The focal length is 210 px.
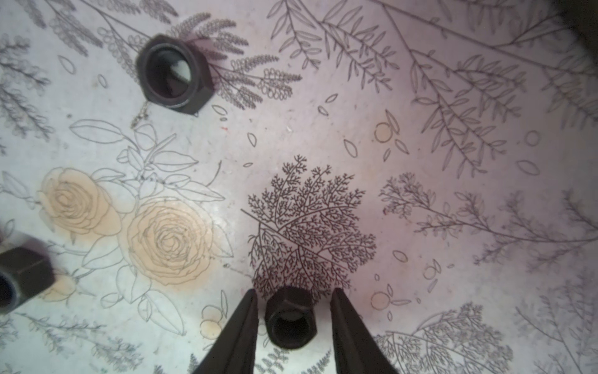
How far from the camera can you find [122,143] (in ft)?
0.276

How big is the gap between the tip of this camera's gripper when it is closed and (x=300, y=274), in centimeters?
1.2

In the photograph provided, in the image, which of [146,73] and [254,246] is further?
[254,246]

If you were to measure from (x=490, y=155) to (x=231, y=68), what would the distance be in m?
0.110

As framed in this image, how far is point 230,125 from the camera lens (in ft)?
0.274

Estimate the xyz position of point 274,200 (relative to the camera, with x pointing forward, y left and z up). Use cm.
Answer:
(9.0, 0.9, -0.7)

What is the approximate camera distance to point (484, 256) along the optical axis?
96 mm

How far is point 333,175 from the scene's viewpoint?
0.289ft

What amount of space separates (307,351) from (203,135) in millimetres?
107

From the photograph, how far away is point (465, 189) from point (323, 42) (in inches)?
3.22

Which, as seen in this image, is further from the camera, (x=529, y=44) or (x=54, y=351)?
(x=54, y=351)

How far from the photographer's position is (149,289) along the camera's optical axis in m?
0.096

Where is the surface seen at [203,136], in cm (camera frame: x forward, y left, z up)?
(8.4, 3.7, 1.7)

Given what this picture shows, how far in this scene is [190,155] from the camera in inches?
3.37

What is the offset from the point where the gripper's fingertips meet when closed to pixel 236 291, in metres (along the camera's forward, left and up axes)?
(0.003, 0.026, 0.003)

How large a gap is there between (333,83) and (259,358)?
12.4cm

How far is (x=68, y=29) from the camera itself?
7.6 centimetres

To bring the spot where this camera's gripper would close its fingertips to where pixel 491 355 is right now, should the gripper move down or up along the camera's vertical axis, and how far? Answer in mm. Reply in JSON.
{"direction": "down", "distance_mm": 31}

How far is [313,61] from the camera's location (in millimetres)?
80

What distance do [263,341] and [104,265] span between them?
0.080 metres

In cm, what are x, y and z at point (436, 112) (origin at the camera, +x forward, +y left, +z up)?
(8.4, -5.6, 2.6)

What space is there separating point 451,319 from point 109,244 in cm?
16.1

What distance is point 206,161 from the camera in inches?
3.39

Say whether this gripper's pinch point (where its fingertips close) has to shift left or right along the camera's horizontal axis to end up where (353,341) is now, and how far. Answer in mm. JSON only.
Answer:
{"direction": "right", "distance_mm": 19}

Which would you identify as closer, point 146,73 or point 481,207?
point 146,73
